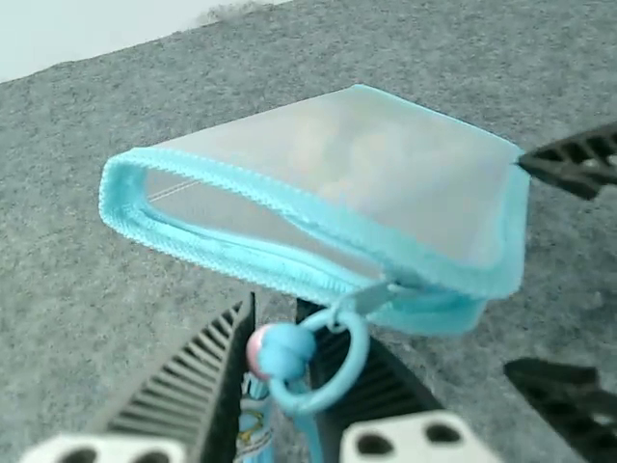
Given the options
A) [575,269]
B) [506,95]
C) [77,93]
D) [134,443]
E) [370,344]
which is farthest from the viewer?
[77,93]

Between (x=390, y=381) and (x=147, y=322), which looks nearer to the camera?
(x=390, y=381)

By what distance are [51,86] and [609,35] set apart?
1.295ft

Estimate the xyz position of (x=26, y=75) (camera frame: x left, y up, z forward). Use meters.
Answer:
(0.225, 0.127, 0.348)

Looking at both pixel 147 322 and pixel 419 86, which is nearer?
pixel 147 322

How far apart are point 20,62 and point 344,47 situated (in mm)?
254

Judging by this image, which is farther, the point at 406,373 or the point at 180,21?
the point at 180,21

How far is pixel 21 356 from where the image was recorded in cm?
23.0

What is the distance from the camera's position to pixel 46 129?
314 millimetres

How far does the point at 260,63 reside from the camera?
0.315 metres

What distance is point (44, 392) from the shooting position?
219 millimetres

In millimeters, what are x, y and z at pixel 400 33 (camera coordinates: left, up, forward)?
(-66, 142, 309)

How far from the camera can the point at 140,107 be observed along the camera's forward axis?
313 mm

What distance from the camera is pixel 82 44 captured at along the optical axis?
0.348 metres

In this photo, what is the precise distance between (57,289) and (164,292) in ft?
0.210

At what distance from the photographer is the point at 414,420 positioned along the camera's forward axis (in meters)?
0.075

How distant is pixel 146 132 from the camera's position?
30.1 centimetres

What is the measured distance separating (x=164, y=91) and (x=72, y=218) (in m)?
0.112

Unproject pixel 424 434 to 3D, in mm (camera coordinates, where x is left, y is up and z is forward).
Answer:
(-20, -33, 73)

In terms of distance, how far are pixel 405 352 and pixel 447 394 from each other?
25 mm

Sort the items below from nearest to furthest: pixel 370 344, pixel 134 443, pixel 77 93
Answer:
1. pixel 134 443
2. pixel 370 344
3. pixel 77 93

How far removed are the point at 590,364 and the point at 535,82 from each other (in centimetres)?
16.8

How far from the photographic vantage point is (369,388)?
8.7 centimetres
